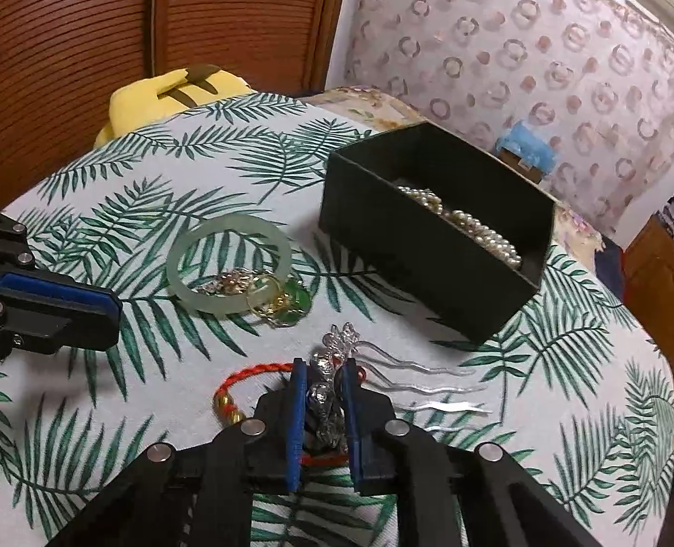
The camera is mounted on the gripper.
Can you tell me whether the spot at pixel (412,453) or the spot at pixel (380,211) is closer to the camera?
The spot at pixel (412,453)
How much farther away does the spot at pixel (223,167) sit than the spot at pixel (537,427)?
10.2 centimetres
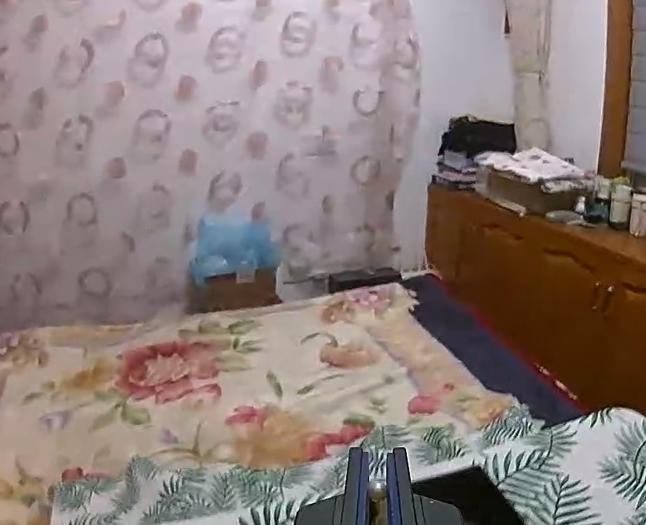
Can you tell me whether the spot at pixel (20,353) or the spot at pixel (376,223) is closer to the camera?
The spot at pixel (20,353)
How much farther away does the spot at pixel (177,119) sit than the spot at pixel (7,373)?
87.7 centimetres
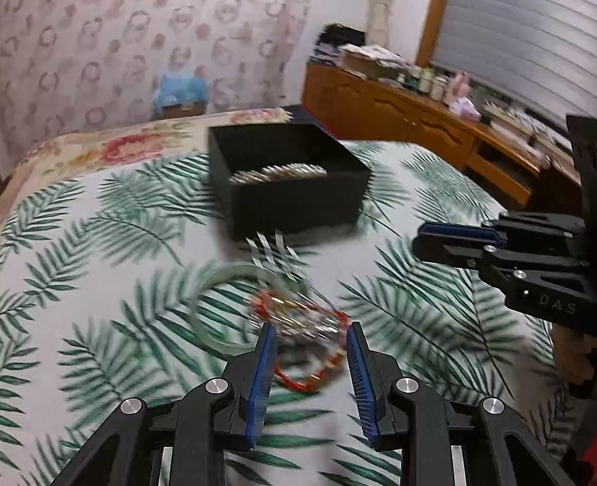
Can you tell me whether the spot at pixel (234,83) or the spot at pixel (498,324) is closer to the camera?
The spot at pixel (498,324)
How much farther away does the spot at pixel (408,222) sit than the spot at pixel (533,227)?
15.2 centimetres
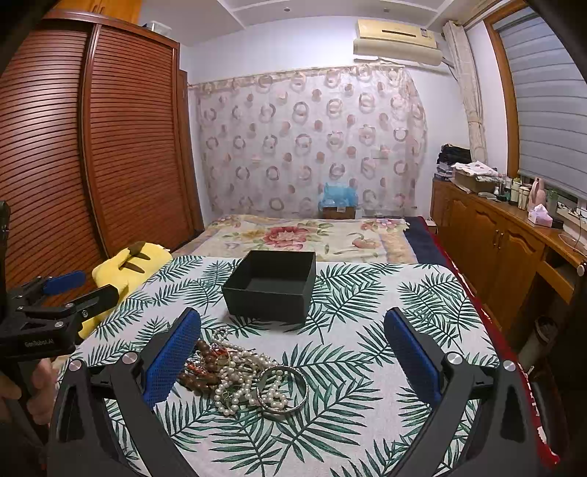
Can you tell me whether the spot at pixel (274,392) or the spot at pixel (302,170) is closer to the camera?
The spot at pixel (274,392)
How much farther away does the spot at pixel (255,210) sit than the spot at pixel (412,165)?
50.1 centimetres
